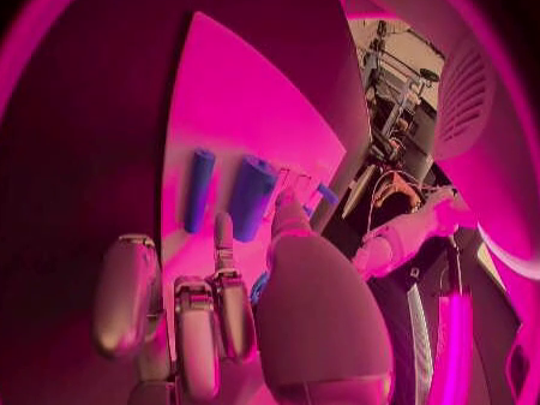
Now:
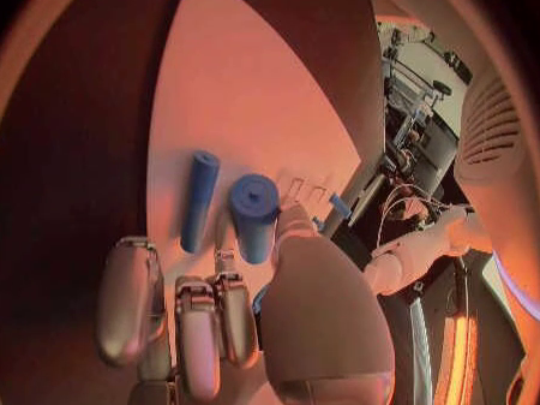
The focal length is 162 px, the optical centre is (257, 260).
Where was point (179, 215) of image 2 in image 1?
[183, 205]
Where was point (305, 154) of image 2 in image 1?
[290, 148]
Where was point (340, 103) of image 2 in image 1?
[320, 101]
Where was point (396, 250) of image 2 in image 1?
[386, 234]
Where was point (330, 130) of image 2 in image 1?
[313, 125]
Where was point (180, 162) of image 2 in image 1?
[185, 160]
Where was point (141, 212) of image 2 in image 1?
[152, 202]
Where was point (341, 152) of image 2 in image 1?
[325, 144]
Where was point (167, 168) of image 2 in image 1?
[174, 165]
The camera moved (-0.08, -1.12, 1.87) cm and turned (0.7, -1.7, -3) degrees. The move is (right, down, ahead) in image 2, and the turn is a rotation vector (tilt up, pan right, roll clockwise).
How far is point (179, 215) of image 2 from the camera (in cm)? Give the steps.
Match in image 1: (183, 205)
Lens distortion: too large to triangulate
Depth by eye ≈ 9.1 cm
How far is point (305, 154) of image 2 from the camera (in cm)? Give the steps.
Match in image 1: (290, 148)
Lens distortion: too large to triangulate
Depth by eye ≈ 14.0 cm
